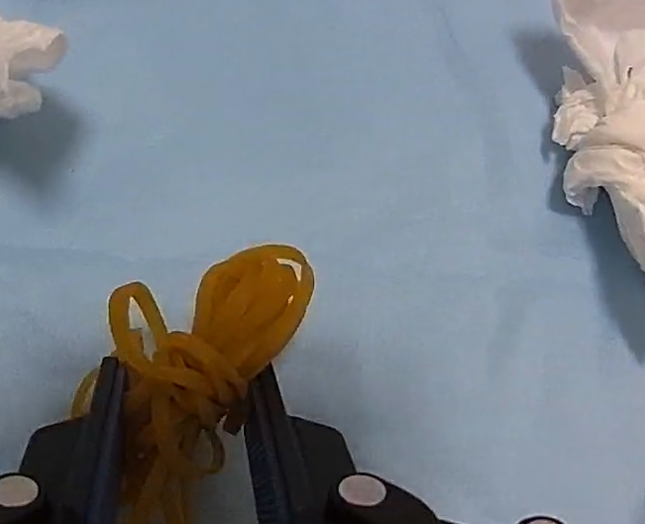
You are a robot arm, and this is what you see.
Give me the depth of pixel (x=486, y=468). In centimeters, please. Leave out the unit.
14.4
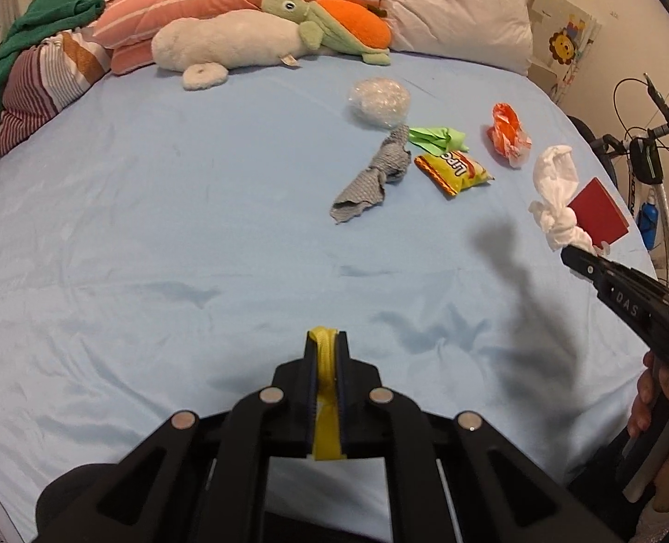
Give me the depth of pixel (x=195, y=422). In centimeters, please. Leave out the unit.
6.0
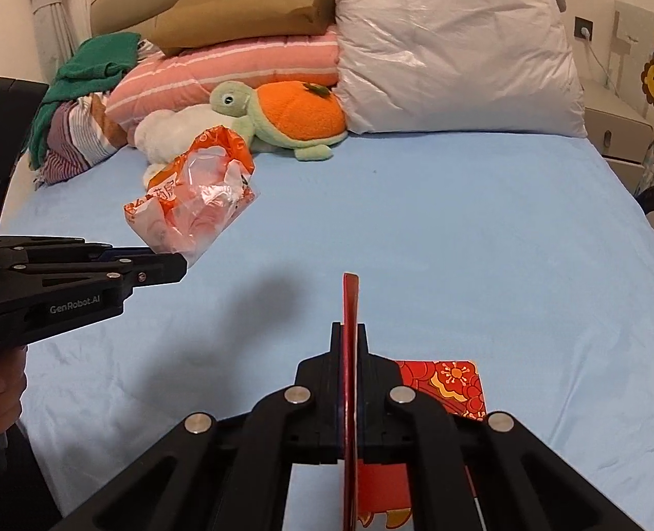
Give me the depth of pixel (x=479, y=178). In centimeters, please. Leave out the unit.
40.4
